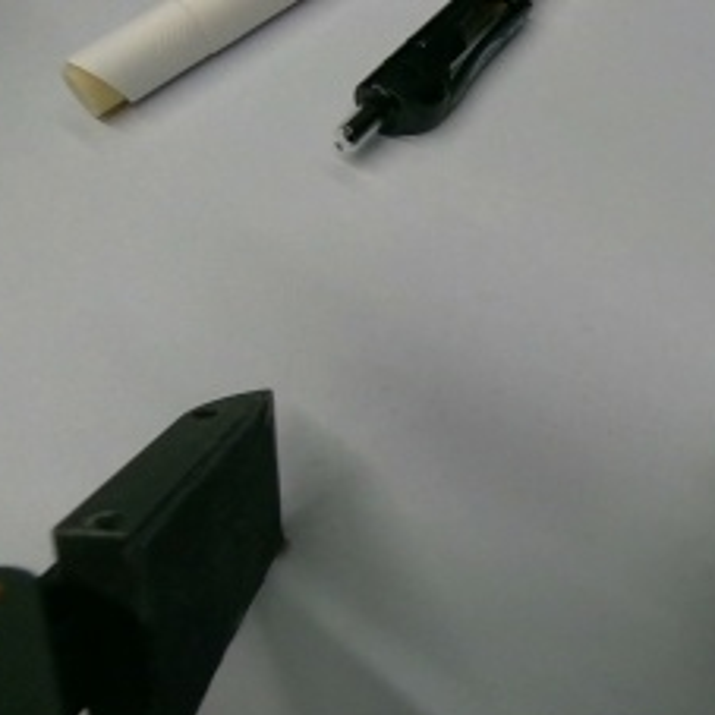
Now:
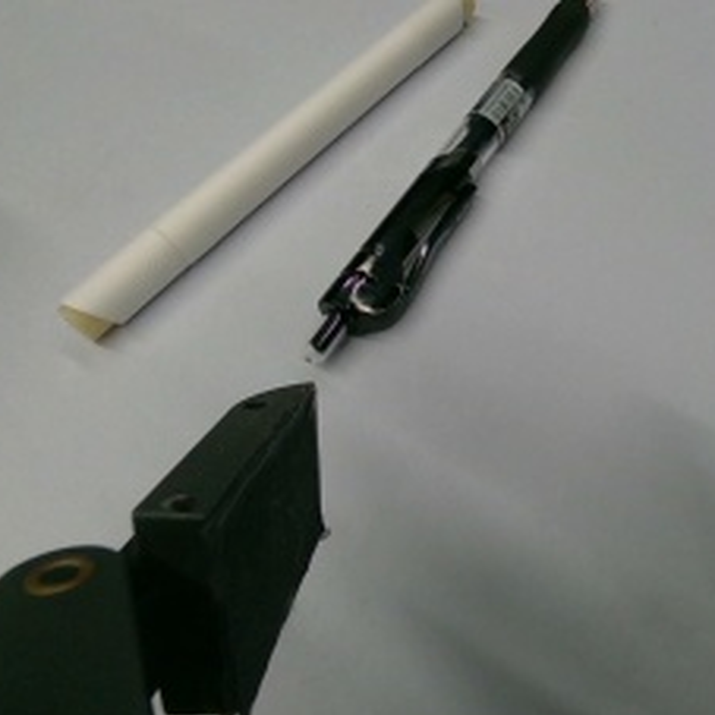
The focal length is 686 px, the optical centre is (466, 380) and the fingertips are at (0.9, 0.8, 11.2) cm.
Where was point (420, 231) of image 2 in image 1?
[470, 36]
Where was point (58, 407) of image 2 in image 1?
[54, 180]
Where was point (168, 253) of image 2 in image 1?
[191, 31]
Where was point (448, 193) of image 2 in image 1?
[503, 4]
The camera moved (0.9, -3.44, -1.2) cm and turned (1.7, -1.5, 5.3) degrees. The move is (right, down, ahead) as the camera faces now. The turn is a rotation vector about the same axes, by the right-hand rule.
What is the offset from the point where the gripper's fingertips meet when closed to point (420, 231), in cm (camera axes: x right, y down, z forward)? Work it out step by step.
Same point in image 1: (470, 36)
Lens distortion: small
Without the rotation = (470, 36) rotated by (-1.7, 1.5, -5.3) degrees = (457, 61)
Disparity in y = 61 − 231 = -170 px
Pixels from centre = 61 − 380 = -319 px
Depth = (focal length × move down − pixels from centre × move ahead) ÷ disparity = (686 × (-3.44) − (-319) × (-1.2)) ÷ (-170) = (-2359.84 − 382.8) ÷ (-170) = -2742.64 ÷ (-170) = 16.1 cm
Right of the camera = (x − centre x) × depth ÷ focal length = (420 − 466) × 16.1 ÷ 686 = -1.1 cm
Down from the camera = (y − centre y) × depth ÷ focal length = (231 − 380) × 16.1 ÷ 686 = -3.5 cm
From the fingertips = (right, down, depth) − fingertips = (-1.1, -3.5, 16.1) − (0.9, 0.8, 11.2) = (-2.0, -4.3, 4.9) cm
Between the fingers? no
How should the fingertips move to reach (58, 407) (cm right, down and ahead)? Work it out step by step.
Same point in image 1: (54, 180)
Lens distortion: small
Without the rotation = (54, 180) rotated by (-1.7, 1.5, -5.3) degrees = (66, 242)
Disparity in y = 242 − 407 = -165 px
Pixels from centre = 242 − 380 = -138 px
Depth = (focal length × move down − pixels from centre × move ahead) ÷ disparity = (686 × (-3.44) − (-138) × (-1.2)) ÷ (-165) = (-2359.84 − 165.6) ÷ (-165) = -2525.44 ÷ (-165) = 15.3 cm
Right of the camera = (x − centre x) × depth ÷ focal length = (58 − 466) × 15.3 ÷ 686 = -9.1 cm
Down from the camera = (y − centre y) × depth ÷ focal length = (407 − 380) × 15.3 ÷ 686 = 0.6 cm
From the fingertips = (right, down, depth) − fingertips = (-9.1, 0.6, 15.3) − (0.9, 0.8, 11.2) = (-10.0, -0.2, 4.1) cm
Between the fingers? no
